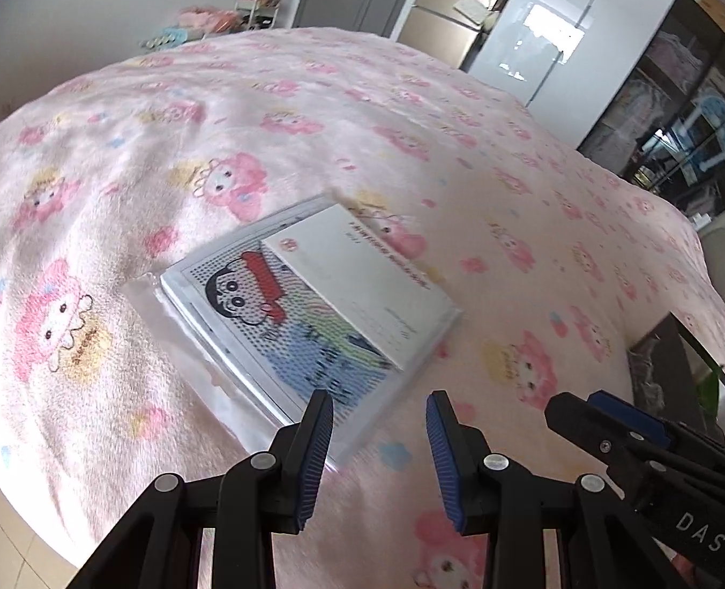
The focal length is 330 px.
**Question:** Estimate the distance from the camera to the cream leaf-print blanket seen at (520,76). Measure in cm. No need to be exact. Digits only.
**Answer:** not found

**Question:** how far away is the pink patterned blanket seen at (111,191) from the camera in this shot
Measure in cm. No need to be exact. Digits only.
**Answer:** 22

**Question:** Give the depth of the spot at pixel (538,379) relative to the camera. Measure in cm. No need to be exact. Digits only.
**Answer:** 27

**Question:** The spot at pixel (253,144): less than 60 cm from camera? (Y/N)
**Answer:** Y

